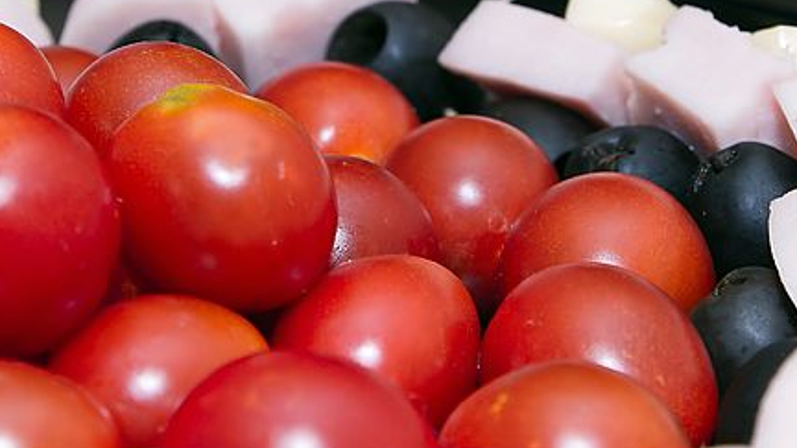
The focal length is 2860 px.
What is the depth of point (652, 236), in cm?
38.3
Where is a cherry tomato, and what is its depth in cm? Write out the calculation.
Location: (299, 415)
Edges: (178, 410), (428, 424)
Size in the image = sqrt((428 - 178)^2 + (424 - 410)^2) = 250 px
Real size ≈ 2.9 cm
Distance from the camera = focal length * real size / size in the image = 2860 * 2.9 / 250 = 33.2 cm
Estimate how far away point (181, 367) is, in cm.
35.1
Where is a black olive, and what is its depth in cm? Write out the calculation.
Location: (406, 56)
Edges: (349, 15), (482, 107)
Size in the image = sqrt((482 - 349)^2 + (107 - 15)^2) = 162 px
Real size ≈ 2.5 cm
Distance from the camera = focal length * real size / size in the image = 2860 * 2.5 / 162 = 44.1 cm
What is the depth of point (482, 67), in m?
0.434
